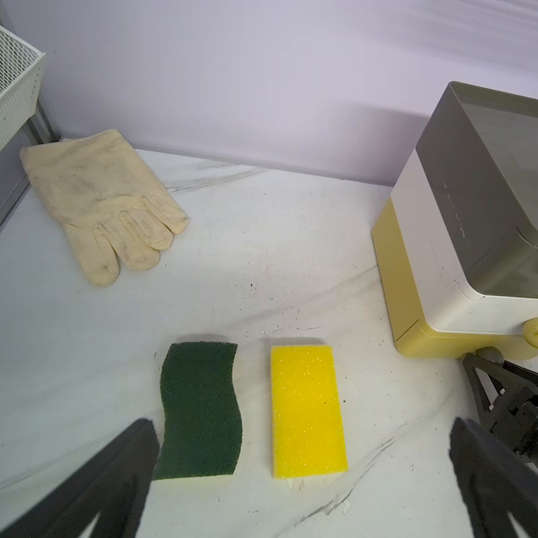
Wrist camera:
To move the cream glove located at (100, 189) to the centre of the picture, should it be slid left or right?

Right.

Moving a pointer rightward across the image, is the yellow sponge reached after the cream glove?

Yes.

In image coordinates where y increases downward, which object has the smaller y value: the cream glove or the yellow sponge?

The cream glove.

Printing this photo line by line beginning at the top, would the yellow sponge start printing later than the cream glove?

Yes.

If a photographer sorted just the cream glove and the yellow sponge into near and far layers, would the cream glove go in the foreground or the background?

The background.

